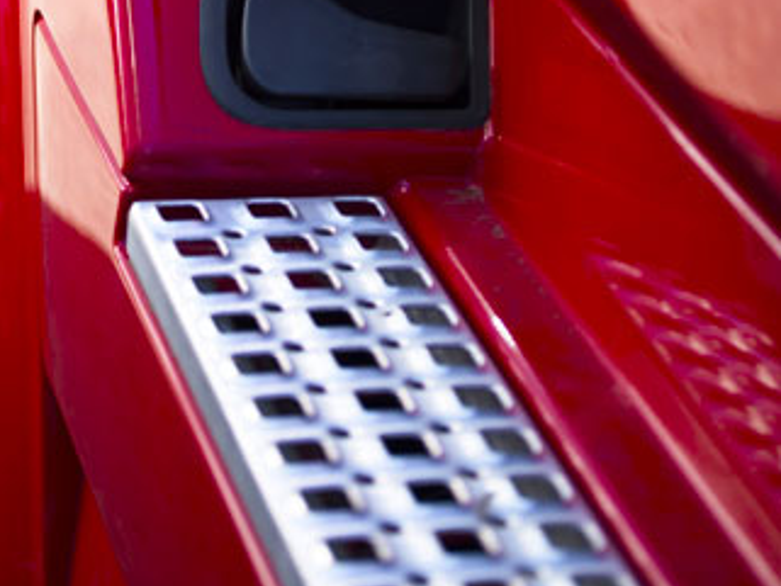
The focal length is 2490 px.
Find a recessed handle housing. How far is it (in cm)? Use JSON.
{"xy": [349, 37], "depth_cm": 121.6}
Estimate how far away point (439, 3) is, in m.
1.227
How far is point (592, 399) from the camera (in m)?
1.080
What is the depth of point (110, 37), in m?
1.196
